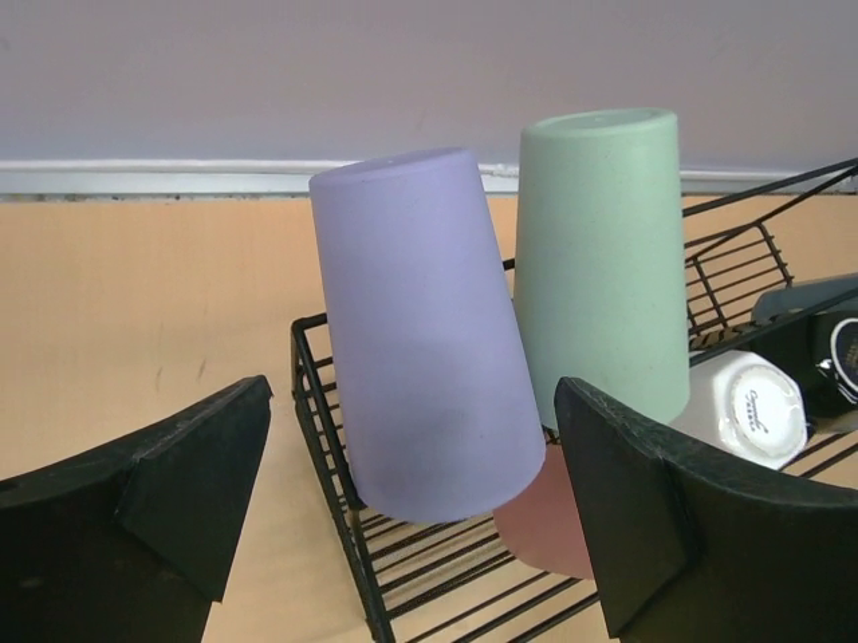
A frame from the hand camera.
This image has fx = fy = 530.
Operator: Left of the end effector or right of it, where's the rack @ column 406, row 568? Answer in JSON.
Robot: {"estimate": "left"}
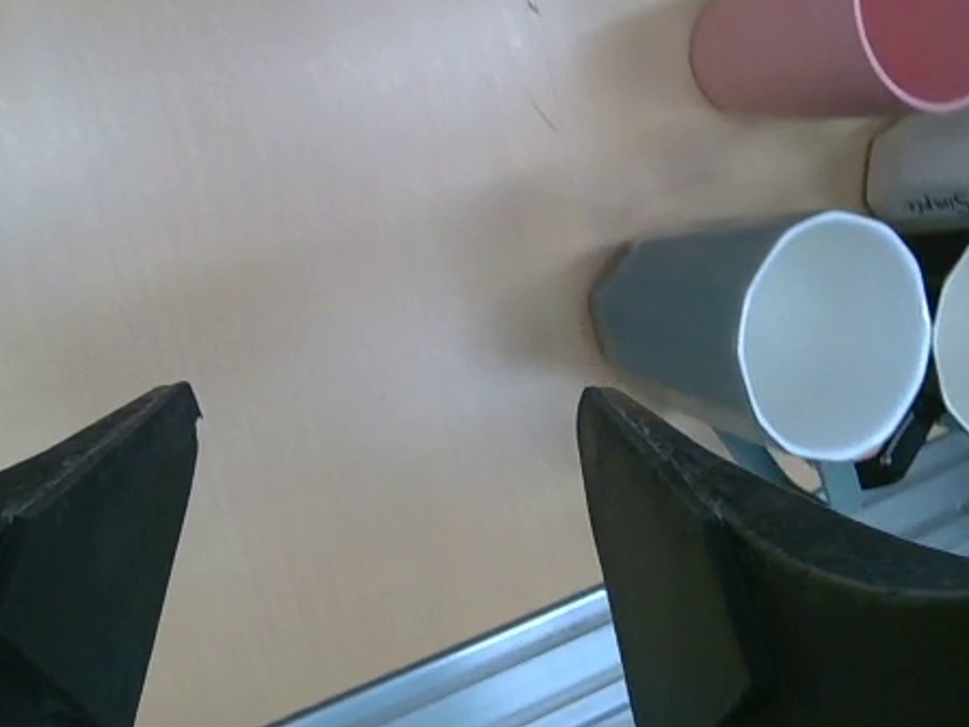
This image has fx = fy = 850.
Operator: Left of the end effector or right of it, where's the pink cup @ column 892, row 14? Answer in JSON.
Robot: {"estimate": "right"}
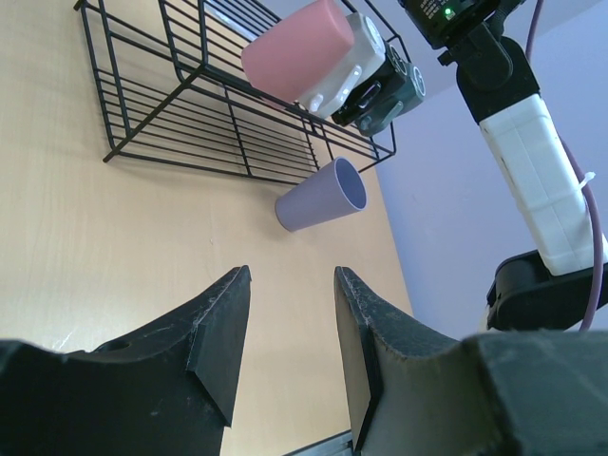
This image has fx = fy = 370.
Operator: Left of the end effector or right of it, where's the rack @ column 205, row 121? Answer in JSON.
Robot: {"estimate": "left"}
